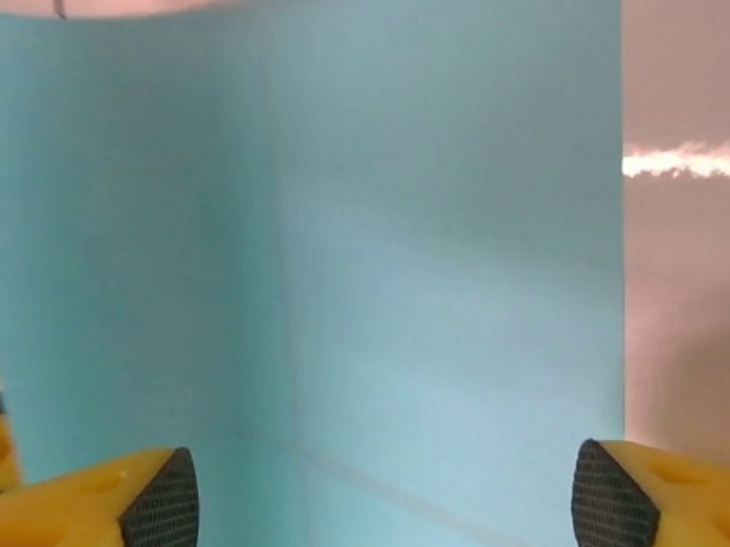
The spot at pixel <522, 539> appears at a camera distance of 12.1 centimetres.
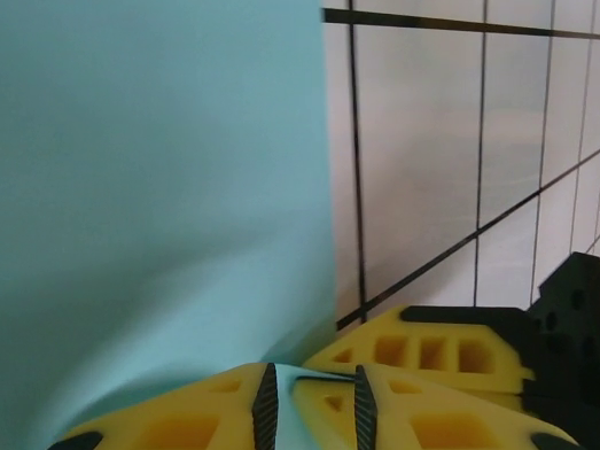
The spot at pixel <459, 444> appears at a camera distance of 7.1 centimetres.
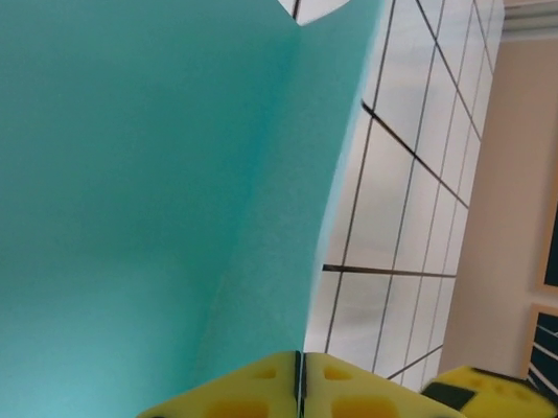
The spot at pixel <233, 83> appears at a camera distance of 15.6 centimetres.
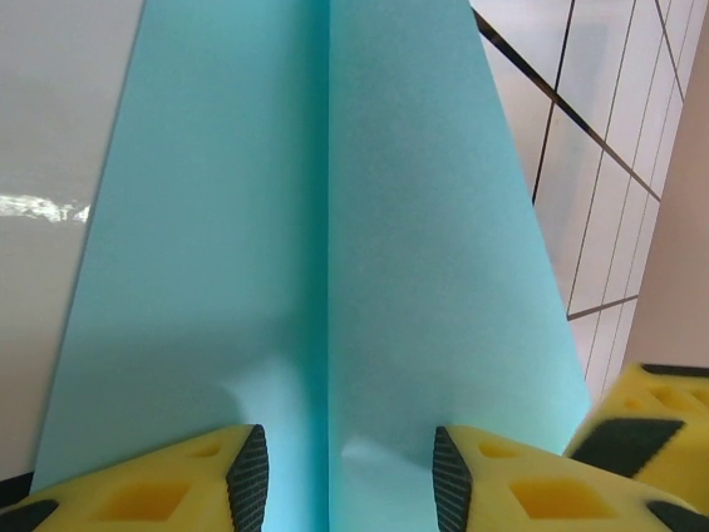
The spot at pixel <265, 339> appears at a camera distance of 9.6 centimetres.
